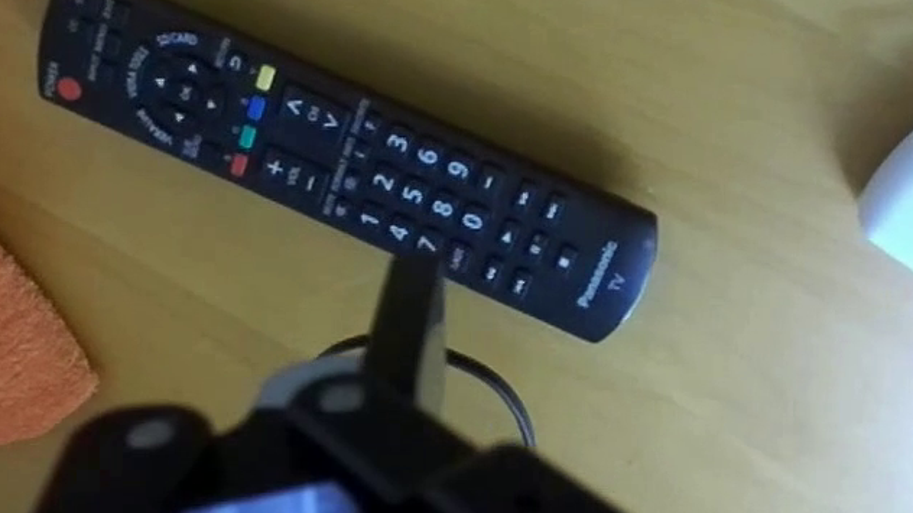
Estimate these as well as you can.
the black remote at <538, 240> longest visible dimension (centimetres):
21.2
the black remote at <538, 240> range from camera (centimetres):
33.8
